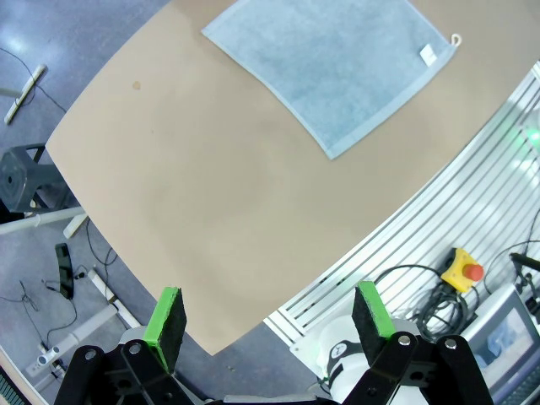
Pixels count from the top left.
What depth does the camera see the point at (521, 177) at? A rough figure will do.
About 60 cm.
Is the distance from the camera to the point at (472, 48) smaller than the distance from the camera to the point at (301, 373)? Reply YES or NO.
YES.
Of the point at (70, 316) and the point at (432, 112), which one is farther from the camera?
The point at (70, 316).
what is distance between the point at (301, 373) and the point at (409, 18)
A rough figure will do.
About 165 cm.
